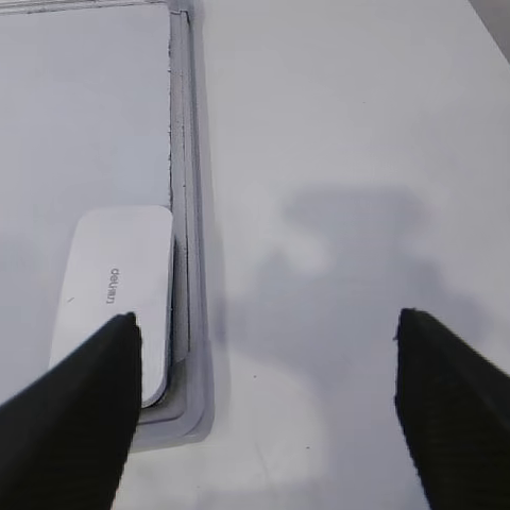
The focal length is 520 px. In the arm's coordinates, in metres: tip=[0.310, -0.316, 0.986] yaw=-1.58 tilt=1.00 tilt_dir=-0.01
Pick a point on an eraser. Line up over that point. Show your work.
Eraser: pixel (115, 299)
Going straight down, the gripper lands at: (261, 474)
Gap right in the picture: about -0.083 m
Gap up in the picture: about 0.088 m
Picture right, in the arm's axes = (cos(yaw), sin(yaw)) = (cos(-1.58), sin(-1.58)) = (-0.009, -1.000)
Picture up, in the arm's axes = (-sin(yaw), cos(yaw)) = (1.000, -0.009)
Move = gap right * picture right + gap up * picture up = -0.083 * (-0.009, -1.000) + 0.088 * (1.000, -0.009) = (0.089, 0.082) m
New position = tip + move = (0.310, -0.316) + (0.089, 0.082) = (0.399, -0.234) m
Length of the move = sqrt(0.089^2 + 0.082^2) = 0.121 m
Lined up already (within 0.02 m)? 0.121 >= 0.02, so no
